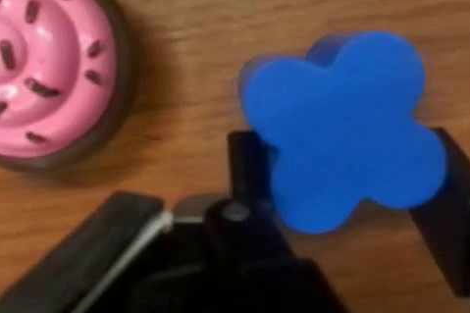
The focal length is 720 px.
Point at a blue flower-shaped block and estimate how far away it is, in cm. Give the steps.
Pixel: (329, 102)
Edge pixels: (271, 150), (414, 109)
Apparent span = sqrt((414 - 271)**2 + (150 - 109)**2) = 149 px
Physical span ~ 3.3 cm
Depth = focal length * physical span / apparent span = 720 * 3.3 / 149 = 15.9 cm
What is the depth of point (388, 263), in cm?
19.0
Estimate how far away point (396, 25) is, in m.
0.192
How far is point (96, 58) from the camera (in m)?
0.167
